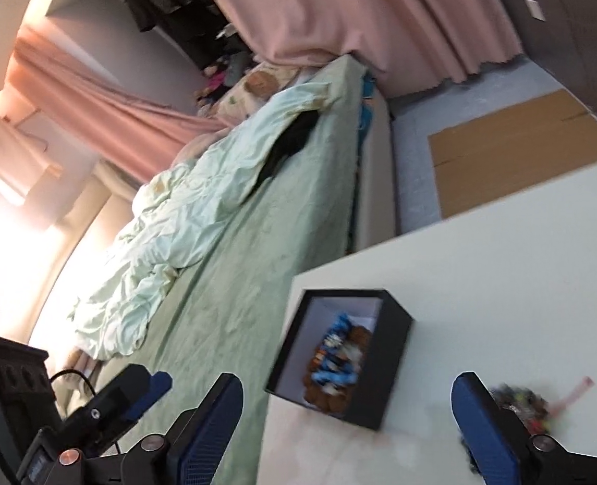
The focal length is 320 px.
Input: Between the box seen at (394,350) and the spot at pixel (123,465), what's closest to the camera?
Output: The spot at pixel (123,465) sits closer.
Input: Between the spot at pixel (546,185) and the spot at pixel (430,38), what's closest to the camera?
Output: The spot at pixel (546,185) sits closer.
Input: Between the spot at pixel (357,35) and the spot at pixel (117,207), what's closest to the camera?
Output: The spot at pixel (357,35) sits closer.
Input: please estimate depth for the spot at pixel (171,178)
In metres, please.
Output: The spot at pixel (171,178) sits about 1.45 meters away.
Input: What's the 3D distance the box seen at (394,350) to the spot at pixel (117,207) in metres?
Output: Roughly 2.50 meters in a straight line.
